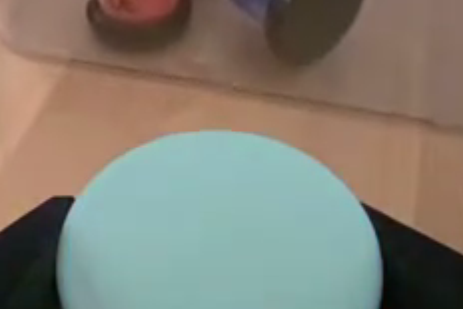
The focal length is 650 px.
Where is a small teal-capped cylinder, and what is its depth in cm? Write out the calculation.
Position in the image: (216, 272)
Endpoints: (60, 298), (380, 298)
Apparent span = 380 - 60 = 320 px
Physical span ≈ 4.2 cm
Depth = focal length * physical span / apparent span = 650 * 4.2 / 320 = 8.5 cm
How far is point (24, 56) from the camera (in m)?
0.279
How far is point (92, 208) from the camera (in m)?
0.095
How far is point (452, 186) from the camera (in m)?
0.217
